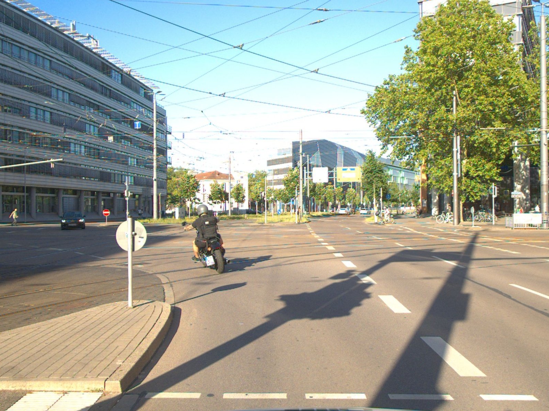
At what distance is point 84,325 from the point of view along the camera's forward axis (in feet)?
22.0

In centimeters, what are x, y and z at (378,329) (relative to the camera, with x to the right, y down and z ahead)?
(133, 151, 702)

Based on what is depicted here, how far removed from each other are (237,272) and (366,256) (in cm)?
533

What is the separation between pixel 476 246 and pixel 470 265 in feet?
21.0

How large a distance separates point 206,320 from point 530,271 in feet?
29.0

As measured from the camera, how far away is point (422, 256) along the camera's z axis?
16.9m

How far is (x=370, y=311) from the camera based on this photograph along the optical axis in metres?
8.19

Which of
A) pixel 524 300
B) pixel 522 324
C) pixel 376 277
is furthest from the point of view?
pixel 376 277

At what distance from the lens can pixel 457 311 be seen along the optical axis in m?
8.18

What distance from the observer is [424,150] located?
171 ft

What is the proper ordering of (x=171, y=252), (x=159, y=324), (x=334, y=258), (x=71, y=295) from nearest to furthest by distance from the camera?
(x=159, y=324), (x=71, y=295), (x=334, y=258), (x=171, y=252)

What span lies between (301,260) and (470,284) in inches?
233

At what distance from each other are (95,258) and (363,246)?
9761 millimetres

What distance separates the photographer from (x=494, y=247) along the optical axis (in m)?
19.6

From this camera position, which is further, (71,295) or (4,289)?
(4,289)

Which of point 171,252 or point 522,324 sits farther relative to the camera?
point 171,252

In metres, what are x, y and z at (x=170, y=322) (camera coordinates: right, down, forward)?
(-1.28, 1.38, 6.89)

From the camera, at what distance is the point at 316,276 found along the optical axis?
1235 centimetres

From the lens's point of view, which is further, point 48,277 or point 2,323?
point 48,277

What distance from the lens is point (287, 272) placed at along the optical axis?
13030mm

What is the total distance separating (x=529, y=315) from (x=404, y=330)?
2169 millimetres

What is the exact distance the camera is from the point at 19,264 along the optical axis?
16322 mm

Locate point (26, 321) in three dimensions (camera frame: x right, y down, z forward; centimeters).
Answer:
(-332, 149, 760)
